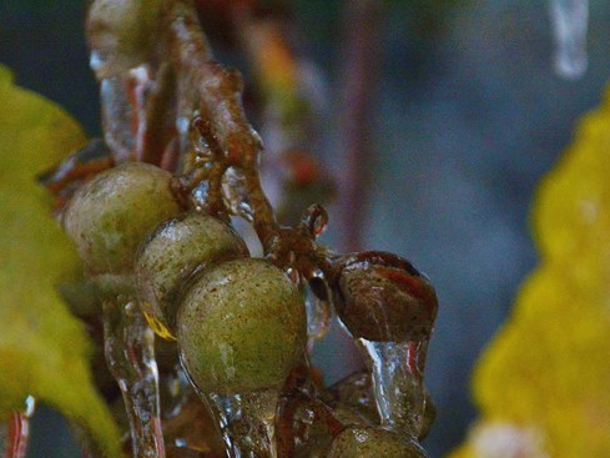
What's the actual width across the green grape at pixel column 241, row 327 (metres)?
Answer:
0.014
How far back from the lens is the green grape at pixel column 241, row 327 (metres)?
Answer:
0.177
